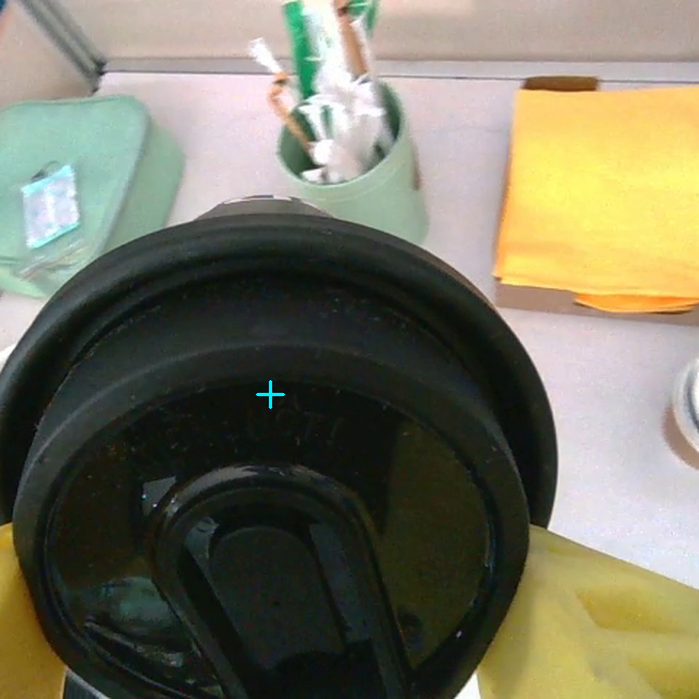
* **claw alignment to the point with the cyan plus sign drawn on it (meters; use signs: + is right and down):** -0.001, -0.036
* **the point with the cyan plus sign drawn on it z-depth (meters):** 0.070
